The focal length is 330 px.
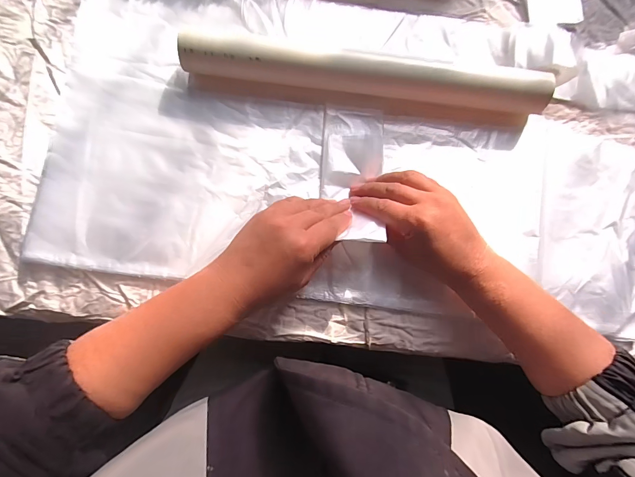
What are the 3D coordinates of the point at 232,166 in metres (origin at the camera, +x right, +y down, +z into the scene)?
(-0.084, -0.072, 0.331)

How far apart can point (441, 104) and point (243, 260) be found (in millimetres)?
257

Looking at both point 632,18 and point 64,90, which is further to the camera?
point 632,18

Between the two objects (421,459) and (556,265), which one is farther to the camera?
(556,265)

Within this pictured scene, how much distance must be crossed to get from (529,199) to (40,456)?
0.442 metres

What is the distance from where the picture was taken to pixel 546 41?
34.7 cm

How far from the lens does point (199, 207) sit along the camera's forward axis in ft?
1.059

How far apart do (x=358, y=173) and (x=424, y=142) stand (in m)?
0.080

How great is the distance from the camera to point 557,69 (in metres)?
0.348

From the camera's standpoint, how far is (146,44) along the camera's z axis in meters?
0.337

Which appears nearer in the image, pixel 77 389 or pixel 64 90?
pixel 77 389

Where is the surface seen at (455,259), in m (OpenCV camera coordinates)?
(0.118, 0.018, 0.283)

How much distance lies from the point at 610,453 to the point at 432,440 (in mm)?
192

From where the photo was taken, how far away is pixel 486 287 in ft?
0.910

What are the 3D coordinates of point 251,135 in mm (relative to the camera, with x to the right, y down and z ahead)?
(-67, -105, 337)

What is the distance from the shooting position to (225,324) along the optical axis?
254 mm

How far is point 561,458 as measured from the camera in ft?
0.831

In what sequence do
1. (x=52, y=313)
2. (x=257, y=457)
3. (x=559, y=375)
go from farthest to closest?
(x=52, y=313) > (x=559, y=375) > (x=257, y=457)

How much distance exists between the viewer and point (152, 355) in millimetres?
228

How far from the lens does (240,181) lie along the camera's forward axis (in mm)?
328

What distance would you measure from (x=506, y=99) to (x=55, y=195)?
0.449 metres

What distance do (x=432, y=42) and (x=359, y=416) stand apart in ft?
1.237

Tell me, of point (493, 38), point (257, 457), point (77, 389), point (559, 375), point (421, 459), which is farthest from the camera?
point (493, 38)
